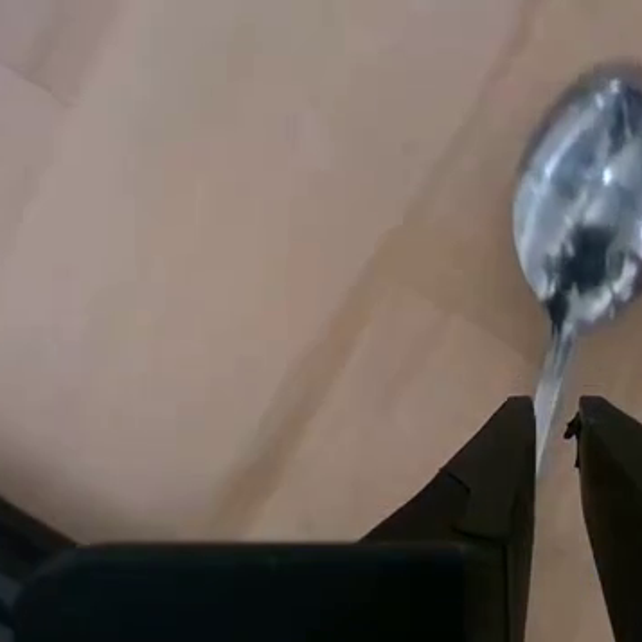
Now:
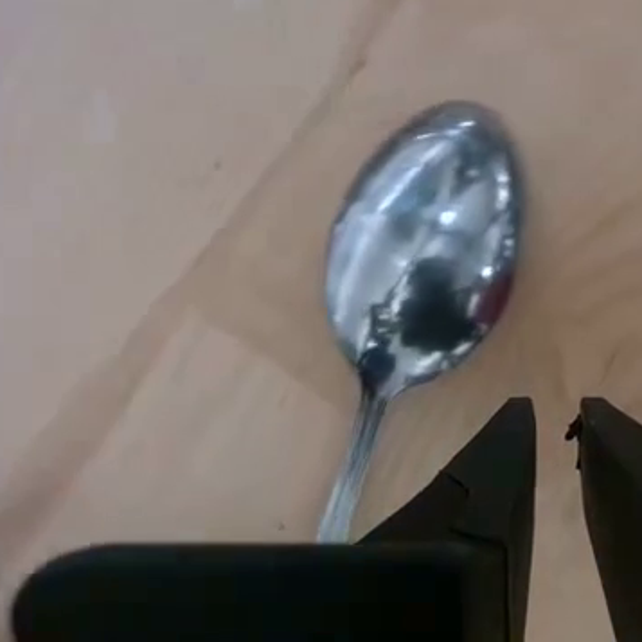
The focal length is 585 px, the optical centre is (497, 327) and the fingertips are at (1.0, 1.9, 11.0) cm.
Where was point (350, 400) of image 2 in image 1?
[538, 340]
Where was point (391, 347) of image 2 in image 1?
[568, 295]
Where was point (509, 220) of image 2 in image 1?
out of view
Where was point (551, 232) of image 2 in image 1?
out of view
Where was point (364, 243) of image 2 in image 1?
[535, 207]
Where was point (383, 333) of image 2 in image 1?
[561, 283]
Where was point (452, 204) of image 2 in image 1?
[610, 163]
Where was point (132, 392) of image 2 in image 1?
[343, 361]
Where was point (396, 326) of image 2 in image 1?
[571, 277]
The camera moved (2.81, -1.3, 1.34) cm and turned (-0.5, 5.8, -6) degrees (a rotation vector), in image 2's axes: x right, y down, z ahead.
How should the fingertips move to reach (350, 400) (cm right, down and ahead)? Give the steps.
Same point in image 1: (538, 340)
Lens distortion: small
Corrected for the turn = (538, 340) rotated by (0.5, -5.8, 6) degrees = (478, 336)
Parallax in x = 478 - 350 = 128 px
Pixels from centre = 478 - 497 = -19 px
Depth = (focal length · move right - pixels from centre · move ahead) / parallax = (585 · 2.81 - (-19) · 1.34) / 128 = (1643.85 - (-25.46)) / 128 = 1669.31 / 128 = 13.0 cm
Right of the camera = (x - centre x) · depth / focal length = (350 - 497) · 13.0 / 585 = -3.3 cm
Down from the camera = (y - centre y) · depth / focal length = (400 - 327) · 13.0 / 585 = 1.6 cm
From the fingertips = (right, down, depth) - fingertips = (-3.3, 1.6, 13.0) - (1.0, 1.9, 11.0) = (-4.3, -0.3, 2.0) cm
Between the fingers? no
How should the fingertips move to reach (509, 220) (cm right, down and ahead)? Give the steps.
Same point in image 1: out of view, so can't triangulate
Depth ≈ 12.2 cm
Right of the camera = (x - centre x) · depth / focal length = (509 - 497) · 12.2 / 585 = 0.3 cm
Down from the camera = (y - centre y) · depth / focal length = (220 - 327) · 12.2 / 585 = -2.2 cm
From the fingertips = (right, down, depth) - fingertips = (0.3, -2.2, 12.2) - (1.0, 1.9, 11.0) = (-0.7, -4.1, 1.2) cm
Between the fingers? no
